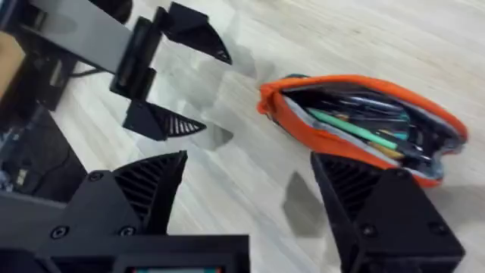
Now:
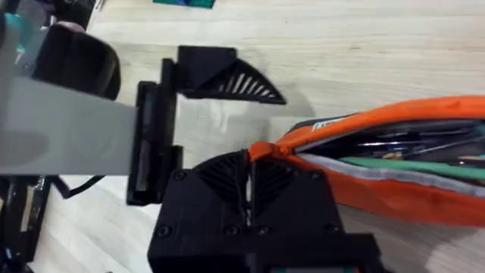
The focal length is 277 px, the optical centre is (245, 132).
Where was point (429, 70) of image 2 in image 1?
[397, 69]
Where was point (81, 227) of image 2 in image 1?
[100, 97]
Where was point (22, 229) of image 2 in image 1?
[50, 83]
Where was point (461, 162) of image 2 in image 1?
[377, 133]
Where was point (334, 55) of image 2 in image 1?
[340, 31]
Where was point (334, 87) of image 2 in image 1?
[329, 56]
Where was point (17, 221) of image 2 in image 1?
[47, 75]
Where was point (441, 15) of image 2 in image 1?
[426, 30]
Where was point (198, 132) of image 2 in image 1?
hidden
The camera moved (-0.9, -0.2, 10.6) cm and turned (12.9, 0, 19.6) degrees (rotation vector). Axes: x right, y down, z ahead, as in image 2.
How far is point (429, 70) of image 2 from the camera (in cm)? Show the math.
Same point in image 1: (397, 69)
Lens distortion: small
Without the rotation = (397, 69) rotated by (-12.9, 0, -19.6) degrees = (372, 86)
Shift in x = 372 - 429 = -57 px
Pixels from centre = 372 - 245 = 127 px
Depth = (focal length * move right - pixels from centre * move ahead) / shift = (277 * (-0.9) - 127 * 10.6) / (-57) = (-249.3 - 1346.2) / (-57) = -1595.5 / (-57) = 28.0 cm
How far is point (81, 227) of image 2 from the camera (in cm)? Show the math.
Same point in image 1: (100, 97)
Lens distortion: small
Without the rotation = (100, 97) rotated by (-12.9, 0, -19.6) degrees = (105, 210)
Shift in x = 105 - 81 = 24 px
Pixels from centre = 105 - 245 = -140 px
Depth = (focal length * move right - pixels from centre * move ahead) / shift = (277 * (-0.9) - (-140) * 10.6) / 24 = (-249.3 - (-1484)) / 24 = 1234.7 / 24 = 51.4 cm
